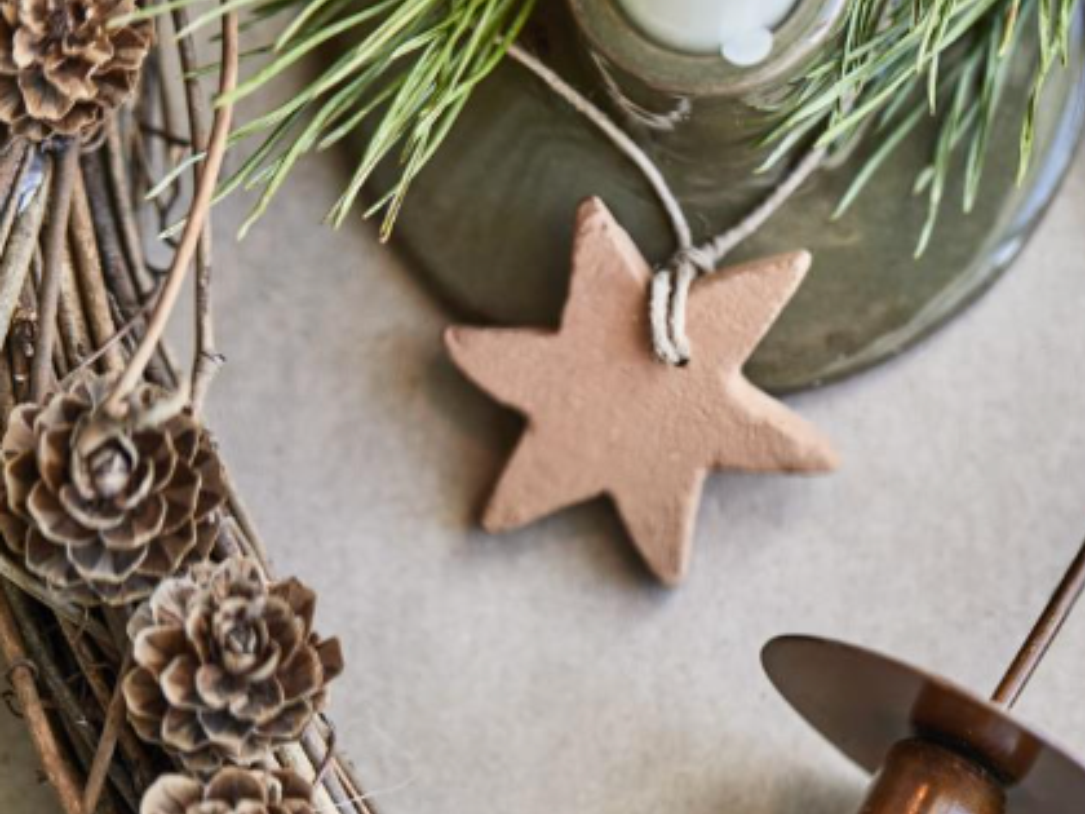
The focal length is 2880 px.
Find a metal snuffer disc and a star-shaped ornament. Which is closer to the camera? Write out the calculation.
Metal snuffer disc: at (982, 735), depth ~ 35.6 cm
Star-shaped ornament: at (636, 396), depth ~ 39.4 cm
Comparison: 35.6 < 39.4
Closer to the camera: metal snuffer disc
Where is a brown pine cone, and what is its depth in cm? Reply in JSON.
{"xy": [228, 667], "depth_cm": 33.9}
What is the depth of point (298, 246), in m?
0.412
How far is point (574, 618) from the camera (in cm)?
40.4
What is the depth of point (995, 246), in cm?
40.5
